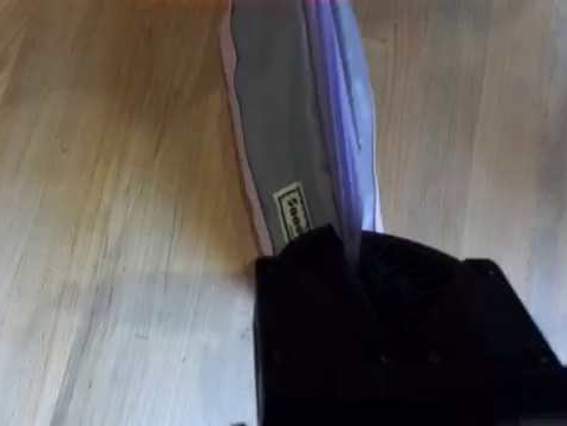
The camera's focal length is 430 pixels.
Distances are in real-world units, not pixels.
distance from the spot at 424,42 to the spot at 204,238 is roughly 0.212 metres
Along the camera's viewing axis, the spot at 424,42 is 0.322 metres out.
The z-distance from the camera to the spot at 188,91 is 0.291 metres.
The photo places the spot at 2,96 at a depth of 0.274 metres.
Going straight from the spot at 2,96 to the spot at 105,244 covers 0.124 metres.
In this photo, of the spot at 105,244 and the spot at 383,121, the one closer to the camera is the spot at 105,244.
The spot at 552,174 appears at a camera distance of 0.314 metres.
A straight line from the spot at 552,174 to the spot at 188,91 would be 0.256 metres long.
